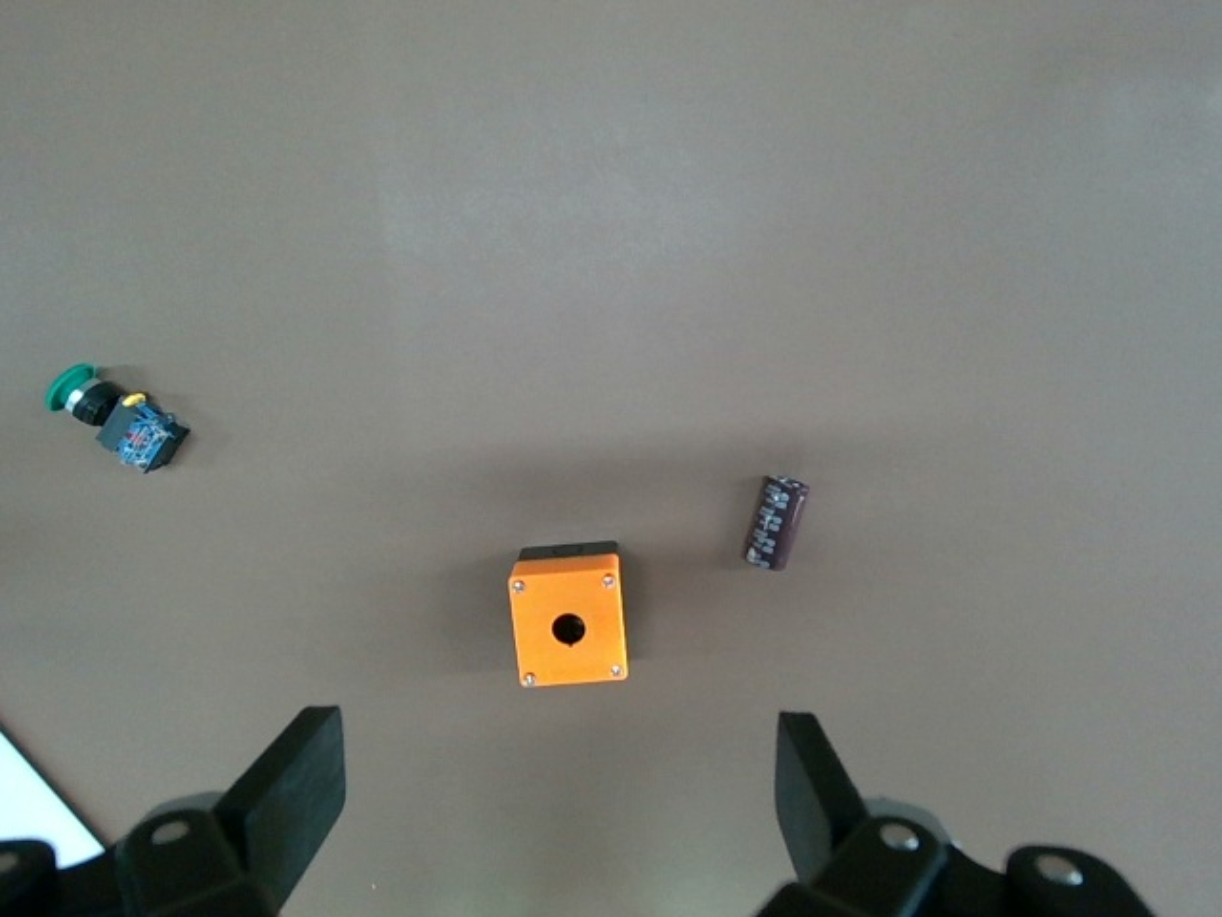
Query: What width must the gripper clear to close on the component at <566, 600>?
a) 7.1 cm b) 33.5 cm c) 72.7 cm d) 15.4 cm
Result: a) 7.1 cm
Query: depth of the green cap
a) 48.3 cm b) 92.7 cm
Result: a) 48.3 cm
Query: Measure the component at <566, 600> to the green cap at <73, 377>, straight line.
a) 51.8 cm b) 35.7 cm
Result: b) 35.7 cm
